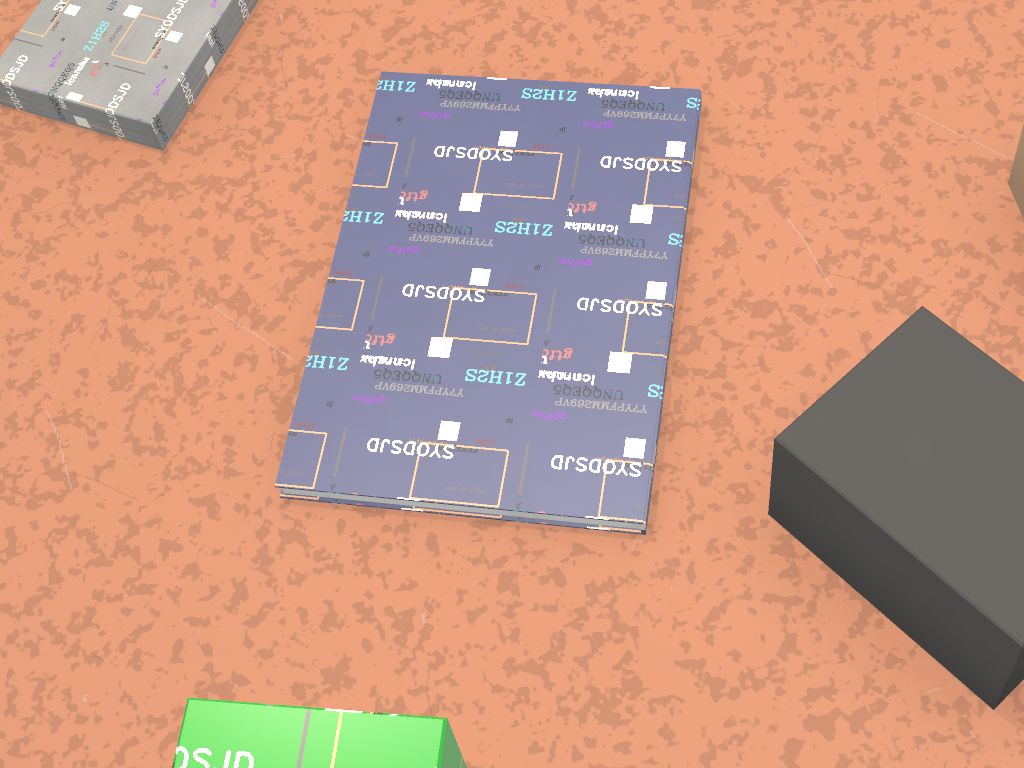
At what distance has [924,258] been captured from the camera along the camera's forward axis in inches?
28.55

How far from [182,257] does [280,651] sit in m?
0.208

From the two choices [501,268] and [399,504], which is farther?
[501,268]

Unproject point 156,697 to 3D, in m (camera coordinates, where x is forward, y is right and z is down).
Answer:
(0.655, -0.143, 0.126)

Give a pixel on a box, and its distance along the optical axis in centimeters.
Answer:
[920, 496], 59.4 centimeters

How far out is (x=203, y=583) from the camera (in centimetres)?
67.9

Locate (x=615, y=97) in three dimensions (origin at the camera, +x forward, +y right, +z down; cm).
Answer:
(77.6, 4.9, -13.6)

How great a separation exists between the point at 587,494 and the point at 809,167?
201mm

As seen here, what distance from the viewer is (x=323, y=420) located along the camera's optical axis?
700 mm

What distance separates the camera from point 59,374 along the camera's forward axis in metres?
0.739

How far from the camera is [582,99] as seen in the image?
0.777 metres

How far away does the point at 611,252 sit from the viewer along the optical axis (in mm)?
730

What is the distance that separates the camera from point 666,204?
0.741 m

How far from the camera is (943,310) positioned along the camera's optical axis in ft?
2.331

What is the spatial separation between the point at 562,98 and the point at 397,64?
0.092m

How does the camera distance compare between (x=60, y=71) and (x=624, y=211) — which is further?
(x=60, y=71)

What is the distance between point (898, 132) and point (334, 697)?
368mm

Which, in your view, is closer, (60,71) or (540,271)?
(540,271)
